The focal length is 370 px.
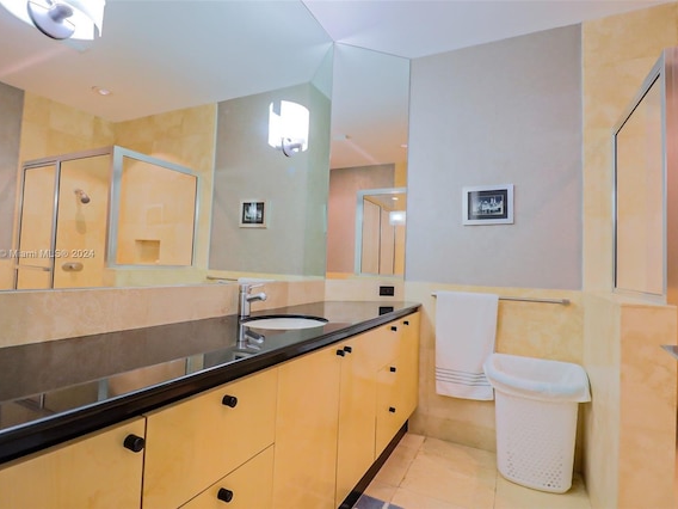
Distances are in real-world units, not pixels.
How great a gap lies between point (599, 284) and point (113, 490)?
2339mm

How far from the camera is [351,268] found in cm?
249

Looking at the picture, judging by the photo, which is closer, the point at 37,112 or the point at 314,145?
the point at 37,112

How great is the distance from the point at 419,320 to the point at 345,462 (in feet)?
3.80

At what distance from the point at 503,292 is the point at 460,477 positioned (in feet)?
3.50

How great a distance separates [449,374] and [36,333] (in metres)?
2.10

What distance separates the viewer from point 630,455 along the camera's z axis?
4.55 feet

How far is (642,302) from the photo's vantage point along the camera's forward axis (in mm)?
1446

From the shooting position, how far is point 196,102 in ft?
4.41

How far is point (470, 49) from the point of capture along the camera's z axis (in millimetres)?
2449

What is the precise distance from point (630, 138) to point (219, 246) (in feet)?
6.69

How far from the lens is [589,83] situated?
2.16 m

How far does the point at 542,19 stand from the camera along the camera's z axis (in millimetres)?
2181

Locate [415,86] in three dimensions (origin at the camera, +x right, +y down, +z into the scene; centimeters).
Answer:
(53, -117, 258)

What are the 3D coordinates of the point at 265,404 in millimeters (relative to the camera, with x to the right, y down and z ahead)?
(-204, 412, 999)

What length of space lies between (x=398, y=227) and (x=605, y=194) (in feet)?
3.85

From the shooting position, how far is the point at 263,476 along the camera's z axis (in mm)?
993

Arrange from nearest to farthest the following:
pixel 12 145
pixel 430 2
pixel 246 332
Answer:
1. pixel 12 145
2. pixel 246 332
3. pixel 430 2

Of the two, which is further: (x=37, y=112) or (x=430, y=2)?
(x=430, y=2)

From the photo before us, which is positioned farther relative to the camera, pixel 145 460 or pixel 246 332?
pixel 246 332

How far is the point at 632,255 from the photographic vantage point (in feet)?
5.93

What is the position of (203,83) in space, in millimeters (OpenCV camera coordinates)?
(-530, -667, 1402)

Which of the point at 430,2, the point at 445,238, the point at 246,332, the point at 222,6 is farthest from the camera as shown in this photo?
the point at 445,238
